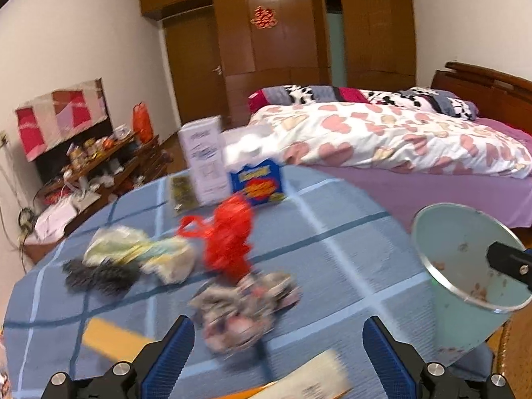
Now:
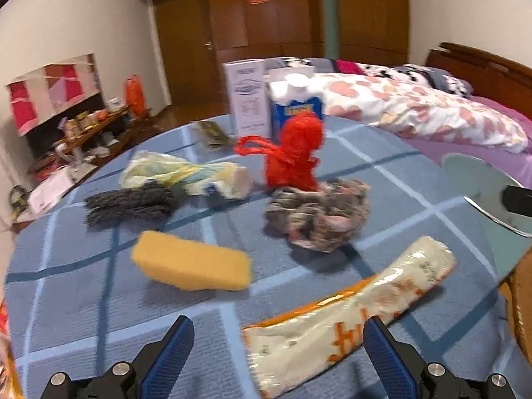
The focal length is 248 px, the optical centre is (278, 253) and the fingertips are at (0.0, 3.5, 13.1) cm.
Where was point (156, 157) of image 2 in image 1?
[113, 235]
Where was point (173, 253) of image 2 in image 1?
[112, 341]
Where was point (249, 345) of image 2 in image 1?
out of view
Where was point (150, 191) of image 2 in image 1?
[106, 270]
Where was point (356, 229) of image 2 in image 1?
[265, 331]
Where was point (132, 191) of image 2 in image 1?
[93, 267]
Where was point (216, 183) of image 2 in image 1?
[158, 266]
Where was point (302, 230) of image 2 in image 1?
[216, 328]
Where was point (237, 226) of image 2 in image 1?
[174, 309]
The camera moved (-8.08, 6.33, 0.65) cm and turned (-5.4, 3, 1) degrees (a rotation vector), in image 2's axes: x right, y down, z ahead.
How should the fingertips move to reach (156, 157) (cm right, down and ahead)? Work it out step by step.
In image 1: (113, 235)
Lens distortion: too large to triangulate
Estimated depth ≈ 23.5 cm
Right of the camera ≈ -13.4 cm
Down from the camera ≈ -10.7 cm
Offset = (right, down, depth) − fingertips = (-13.4, -10.7, 23.5) − (0.0, 3.5, 13.1) = (-13.4, -14.2, 10.4) cm
Would closing now pinch that exact spot? no
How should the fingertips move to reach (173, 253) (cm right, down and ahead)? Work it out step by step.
In image 1: (112, 341)
Lens distortion: too large to triangulate
Estimated depth ≈ 16.2 cm
Right of the camera ≈ -7.3 cm
Down from the camera ≈ 0.0 cm
Offset = (right, down, depth) − fingertips = (-7.3, 0.0, 16.2) − (0.0, 3.5, 13.1) = (-7.3, -3.5, 3.1) cm
Would closing now pinch that exact spot? no
